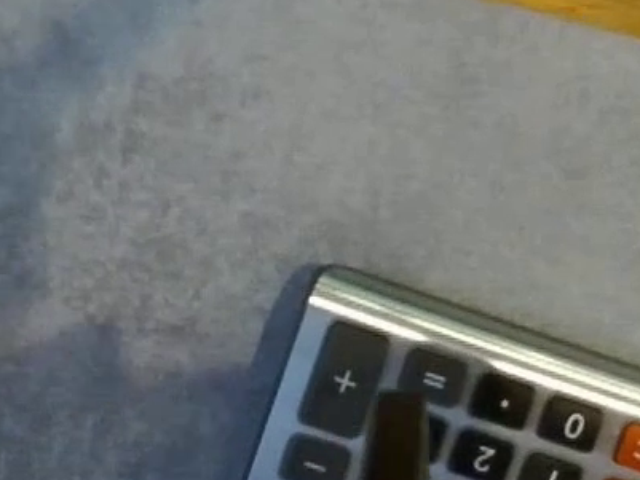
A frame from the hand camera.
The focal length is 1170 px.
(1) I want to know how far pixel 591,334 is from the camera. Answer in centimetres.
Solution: The camera is 27.6 centimetres from pixel 591,334.
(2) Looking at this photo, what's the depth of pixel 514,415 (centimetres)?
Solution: Its depth is about 26.6 centimetres.
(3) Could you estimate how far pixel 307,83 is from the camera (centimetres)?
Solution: Close to 27.4 centimetres.
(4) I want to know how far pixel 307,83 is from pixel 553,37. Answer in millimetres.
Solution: Roughly 57 millimetres.
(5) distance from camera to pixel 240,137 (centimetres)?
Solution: The depth is 27.6 centimetres.
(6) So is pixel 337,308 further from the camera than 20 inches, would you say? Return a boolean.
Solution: False
